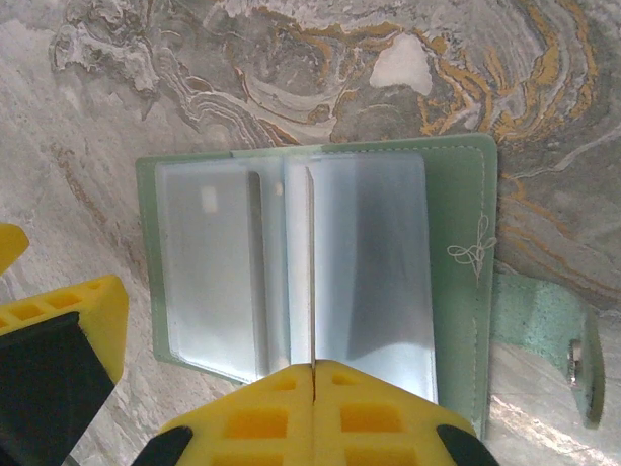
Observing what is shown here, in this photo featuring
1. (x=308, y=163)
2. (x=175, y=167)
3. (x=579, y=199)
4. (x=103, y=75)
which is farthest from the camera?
(x=103, y=75)

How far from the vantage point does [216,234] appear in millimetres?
177

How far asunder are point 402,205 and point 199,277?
0.104m

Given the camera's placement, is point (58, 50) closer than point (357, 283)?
No

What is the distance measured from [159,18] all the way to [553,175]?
18.0 cm

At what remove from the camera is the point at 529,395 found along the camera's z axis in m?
0.119

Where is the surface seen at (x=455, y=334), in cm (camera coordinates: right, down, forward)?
(4.7, 3.3, 12.8)

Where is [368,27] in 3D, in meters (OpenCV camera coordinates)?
(0.019, -0.069, 0.132)

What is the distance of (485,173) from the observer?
0.387 ft

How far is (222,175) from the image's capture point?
0.564 feet

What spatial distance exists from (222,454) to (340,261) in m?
0.090

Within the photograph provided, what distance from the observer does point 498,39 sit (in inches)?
4.43

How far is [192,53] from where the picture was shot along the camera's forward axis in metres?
0.176

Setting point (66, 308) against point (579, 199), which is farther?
point (66, 308)

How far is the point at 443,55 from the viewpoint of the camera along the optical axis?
12.1cm

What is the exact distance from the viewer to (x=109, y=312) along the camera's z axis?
0.491 feet

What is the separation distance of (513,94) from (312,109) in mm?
67

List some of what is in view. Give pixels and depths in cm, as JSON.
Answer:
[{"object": "table", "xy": [105, 110], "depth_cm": 21.5}, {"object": "card holder", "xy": [460, 222], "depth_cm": 12.3}]
